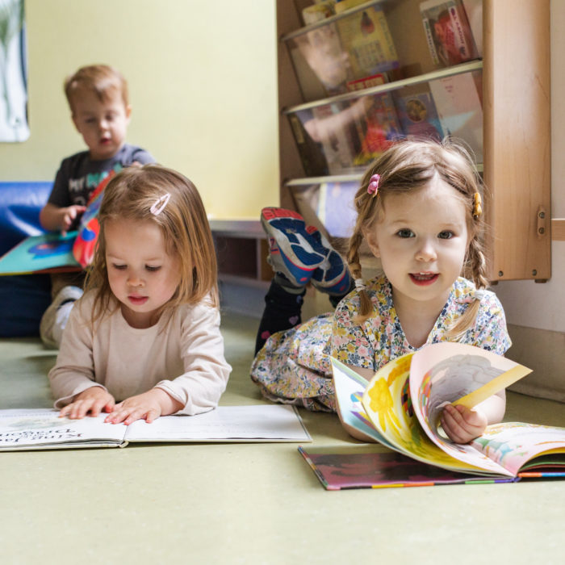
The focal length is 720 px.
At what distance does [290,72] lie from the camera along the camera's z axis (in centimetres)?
242

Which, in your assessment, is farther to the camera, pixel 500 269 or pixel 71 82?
pixel 71 82

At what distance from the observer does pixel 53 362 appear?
2084 millimetres

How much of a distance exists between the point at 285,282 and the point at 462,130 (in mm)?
538

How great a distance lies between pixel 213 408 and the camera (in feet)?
4.65

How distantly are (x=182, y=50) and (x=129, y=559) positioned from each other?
125 inches

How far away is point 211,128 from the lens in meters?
3.65

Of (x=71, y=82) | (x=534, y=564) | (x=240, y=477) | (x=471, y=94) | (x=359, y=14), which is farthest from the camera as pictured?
(x=71, y=82)

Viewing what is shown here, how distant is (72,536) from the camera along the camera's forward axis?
81cm

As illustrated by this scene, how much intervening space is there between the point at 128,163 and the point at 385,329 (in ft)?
5.67

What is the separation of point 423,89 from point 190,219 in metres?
0.74

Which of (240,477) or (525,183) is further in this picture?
(525,183)

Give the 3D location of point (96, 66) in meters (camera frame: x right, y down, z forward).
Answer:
(-0.76, -0.88, 2.93)

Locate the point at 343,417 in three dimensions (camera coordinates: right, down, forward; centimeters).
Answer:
(9, 19, 104)

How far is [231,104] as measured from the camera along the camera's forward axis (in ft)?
12.0

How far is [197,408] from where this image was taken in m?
1.35

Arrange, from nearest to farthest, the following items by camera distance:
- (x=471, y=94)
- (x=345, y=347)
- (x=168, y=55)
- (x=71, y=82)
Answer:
(x=345, y=347) < (x=471, y=94) < (x=71, y=82) < (x=168, y=55)

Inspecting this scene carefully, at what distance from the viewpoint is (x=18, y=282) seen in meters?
2.56

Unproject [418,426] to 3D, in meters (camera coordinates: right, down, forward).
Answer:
(0.20, 0.22, 1.08)

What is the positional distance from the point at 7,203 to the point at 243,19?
5.12ft

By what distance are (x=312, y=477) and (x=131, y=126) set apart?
281 centimetres

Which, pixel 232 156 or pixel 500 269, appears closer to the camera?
pixel 500 269

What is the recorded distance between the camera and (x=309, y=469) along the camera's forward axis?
104 cm
